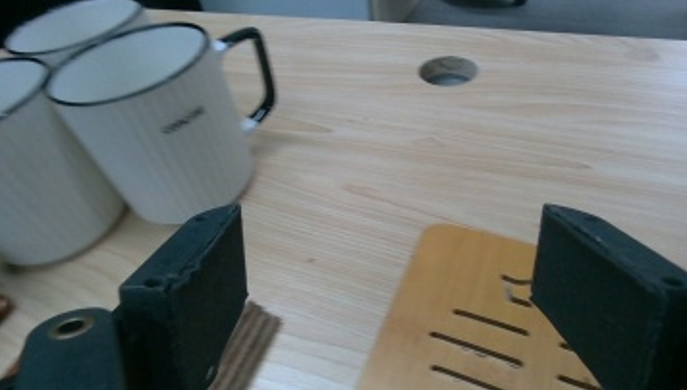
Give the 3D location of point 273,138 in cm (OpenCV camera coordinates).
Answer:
(-5.3, -4.3, 32.1)

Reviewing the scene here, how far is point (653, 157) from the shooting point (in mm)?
255

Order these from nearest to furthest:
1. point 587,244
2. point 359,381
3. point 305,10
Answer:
point 587,244
point 359,381
point 305,10

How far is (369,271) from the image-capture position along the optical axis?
0.738 ft

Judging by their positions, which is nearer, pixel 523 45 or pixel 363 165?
pixel 363 165

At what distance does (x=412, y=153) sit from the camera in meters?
0.288

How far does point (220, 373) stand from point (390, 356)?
78 millimetres

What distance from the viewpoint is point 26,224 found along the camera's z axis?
233 millimetres

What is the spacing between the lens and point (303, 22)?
46.9cm

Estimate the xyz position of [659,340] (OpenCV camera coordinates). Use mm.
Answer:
(50, 23, 64)

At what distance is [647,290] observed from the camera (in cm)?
6.4

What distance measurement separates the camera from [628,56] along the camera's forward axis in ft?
1.101

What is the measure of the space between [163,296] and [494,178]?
23.2 cm

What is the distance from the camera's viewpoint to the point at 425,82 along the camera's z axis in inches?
13.76

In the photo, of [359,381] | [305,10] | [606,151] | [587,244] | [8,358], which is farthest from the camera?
[305,10]

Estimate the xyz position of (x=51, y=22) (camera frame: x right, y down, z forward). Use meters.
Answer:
(-0.203, -0.120, 0.297)

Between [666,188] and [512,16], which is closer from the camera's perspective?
[666,188]

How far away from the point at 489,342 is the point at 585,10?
1849 millimetres

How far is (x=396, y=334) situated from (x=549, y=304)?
114 mm

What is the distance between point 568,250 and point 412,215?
0.540 feet

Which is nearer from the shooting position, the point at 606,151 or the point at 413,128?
the point at 606,151

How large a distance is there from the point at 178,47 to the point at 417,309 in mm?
206

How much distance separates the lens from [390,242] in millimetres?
237
